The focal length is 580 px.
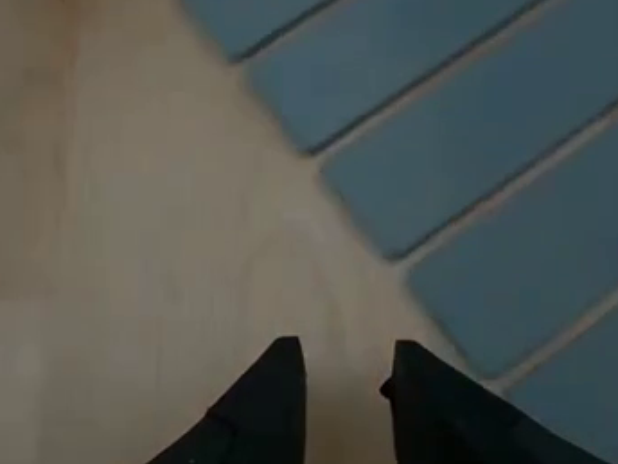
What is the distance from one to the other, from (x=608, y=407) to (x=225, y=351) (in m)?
0.073

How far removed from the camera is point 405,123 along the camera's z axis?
0.130 meters

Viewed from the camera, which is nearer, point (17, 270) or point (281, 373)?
point (281, 373)

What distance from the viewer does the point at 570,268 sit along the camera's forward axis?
4.75 inches

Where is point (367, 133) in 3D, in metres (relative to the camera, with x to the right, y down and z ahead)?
(0.013, -0.021, 0.129)

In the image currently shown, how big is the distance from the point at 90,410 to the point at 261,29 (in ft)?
0.309

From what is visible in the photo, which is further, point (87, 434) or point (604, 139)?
point (604, 139)

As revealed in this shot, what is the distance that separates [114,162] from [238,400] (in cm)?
7.3

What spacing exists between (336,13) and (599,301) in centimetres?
8.7

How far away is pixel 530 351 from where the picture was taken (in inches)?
4.55

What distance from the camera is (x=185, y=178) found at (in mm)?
127

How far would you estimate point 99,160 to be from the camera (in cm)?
13.0

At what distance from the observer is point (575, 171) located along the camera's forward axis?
0.127m

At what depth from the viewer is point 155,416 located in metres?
0.108

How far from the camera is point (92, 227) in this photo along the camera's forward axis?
123mm

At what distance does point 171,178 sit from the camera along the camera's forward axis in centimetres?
12.7

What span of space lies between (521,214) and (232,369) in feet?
0.223

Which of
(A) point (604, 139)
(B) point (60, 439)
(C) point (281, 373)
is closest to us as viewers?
(C) point (281, 373)

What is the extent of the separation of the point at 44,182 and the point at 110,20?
46mm

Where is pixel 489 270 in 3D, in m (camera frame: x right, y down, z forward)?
(0.036, 0.008, 0.119)

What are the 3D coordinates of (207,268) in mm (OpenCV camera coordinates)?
(-21, 8, 119)

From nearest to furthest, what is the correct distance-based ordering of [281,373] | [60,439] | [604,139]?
[281,373] → [60,439] → [604,139]
